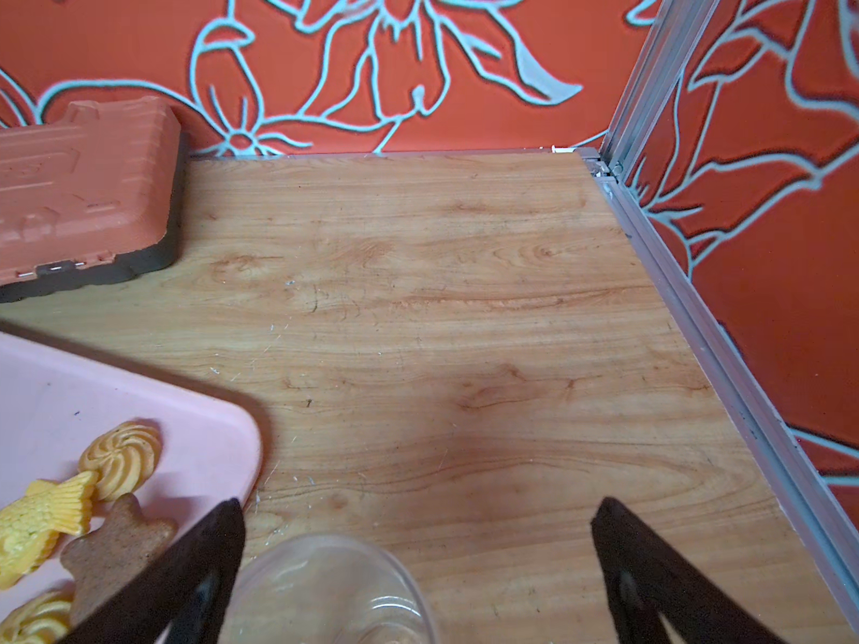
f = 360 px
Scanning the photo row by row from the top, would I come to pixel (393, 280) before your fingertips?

yes

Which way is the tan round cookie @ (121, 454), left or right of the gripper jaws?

left

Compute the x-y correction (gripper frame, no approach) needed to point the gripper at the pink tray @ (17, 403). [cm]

26.2 cm left, 6.5 cm down

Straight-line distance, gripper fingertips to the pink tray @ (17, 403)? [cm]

around 29.5 cm

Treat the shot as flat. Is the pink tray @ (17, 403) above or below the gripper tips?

above

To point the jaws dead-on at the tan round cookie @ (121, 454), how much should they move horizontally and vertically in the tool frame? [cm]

16.9 cm left, 6.9 cm down

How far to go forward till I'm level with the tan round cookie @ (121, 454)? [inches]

around 3.3 in

